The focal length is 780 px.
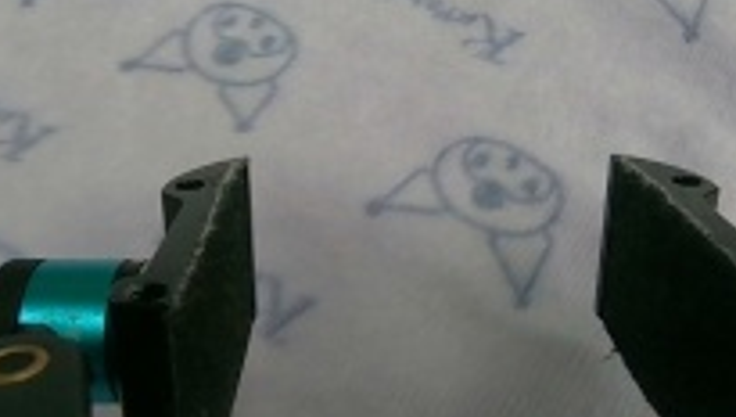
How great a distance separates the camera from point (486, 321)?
117 millimetres

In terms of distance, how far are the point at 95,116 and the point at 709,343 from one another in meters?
0.103

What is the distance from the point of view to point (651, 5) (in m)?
0.144

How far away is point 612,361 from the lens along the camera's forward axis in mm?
115

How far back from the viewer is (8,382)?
0.063 meters

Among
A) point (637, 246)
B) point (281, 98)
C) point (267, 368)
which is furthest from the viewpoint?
point (281, 98)

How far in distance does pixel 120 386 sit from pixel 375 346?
0.165ft

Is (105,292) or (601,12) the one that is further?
(601,12)

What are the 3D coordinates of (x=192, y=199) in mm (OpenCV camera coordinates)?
(-20, -1, 88)

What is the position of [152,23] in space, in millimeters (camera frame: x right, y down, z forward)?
(-40, -34, 143)

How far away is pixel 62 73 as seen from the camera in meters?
0.138

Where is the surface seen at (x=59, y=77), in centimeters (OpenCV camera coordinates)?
(-5.5, -2.4, 13.8)

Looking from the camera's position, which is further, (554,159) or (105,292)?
(554,159)

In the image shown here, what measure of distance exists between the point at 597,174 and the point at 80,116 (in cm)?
8.8

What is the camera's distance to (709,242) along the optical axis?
0.077 m

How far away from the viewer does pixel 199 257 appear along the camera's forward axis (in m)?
0.077

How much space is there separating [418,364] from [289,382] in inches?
0.74

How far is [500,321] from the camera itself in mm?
117

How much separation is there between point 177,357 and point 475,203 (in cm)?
6.8

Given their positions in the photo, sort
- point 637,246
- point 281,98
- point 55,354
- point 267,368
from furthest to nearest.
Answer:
point 281,98 > point 267,368 > point 637,246 > point 55,354

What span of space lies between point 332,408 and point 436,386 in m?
0.015

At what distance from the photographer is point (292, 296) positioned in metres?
0.119
